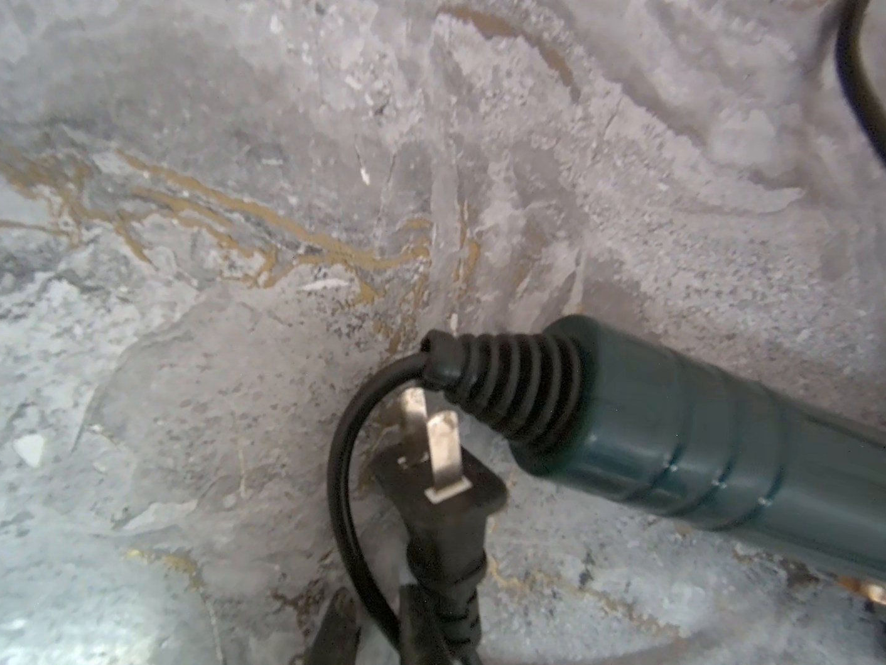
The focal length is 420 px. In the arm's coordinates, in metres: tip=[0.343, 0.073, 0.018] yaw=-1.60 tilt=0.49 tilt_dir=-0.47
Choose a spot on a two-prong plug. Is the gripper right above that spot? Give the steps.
Two-prong plug: pixel (446, 496)
Where the gripper would land: (379, 601)
Offset right in the image ≈ 0.011 m
Offset up in the image ≈ 0.025 m
Image right, in the arm's axes = (cos(yaw), sin(yaw)) = (cos(-1.60), sin(-1.60)) = (-0.029, -1.000)
Image up, in the arm's axes = (-sin(yaw), cos(yaw)) = (1.000, -0.029)
Move = offset right * image right + offset up * image up = 0.011 * (-0.029, -1.000) + 0.025 * (1.000, -0.029) = (0.025, -0.012) m
Target = tip + move = (0.343, 0.073) + (0.025, -0.012) = (0.368, 0.061) m
Length of the move = sqrt(0.025^2 + (-0.012)^2) = 0.028 m
Lined up (within 0.02 m)? 0.028 >= 0.02, so no
